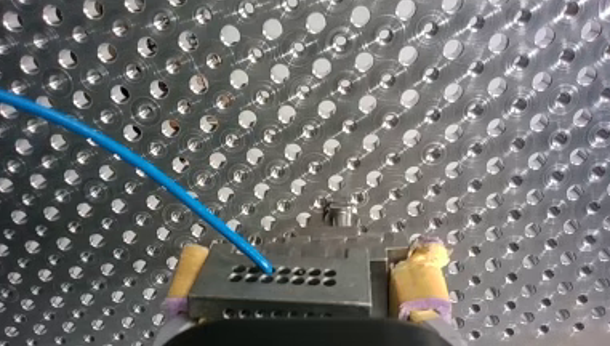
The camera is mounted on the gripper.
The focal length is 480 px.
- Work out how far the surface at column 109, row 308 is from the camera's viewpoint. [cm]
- Close to 29.6 cm.
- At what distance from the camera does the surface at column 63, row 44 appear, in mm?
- Around 232 mm.
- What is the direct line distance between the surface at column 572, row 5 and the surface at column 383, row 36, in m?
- Approximately 0.084 m.
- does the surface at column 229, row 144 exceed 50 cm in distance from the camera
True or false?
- false
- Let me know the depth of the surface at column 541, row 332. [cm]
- It's 29.2 cm away.
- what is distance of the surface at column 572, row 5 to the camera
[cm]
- Looks like 21.9 cm.
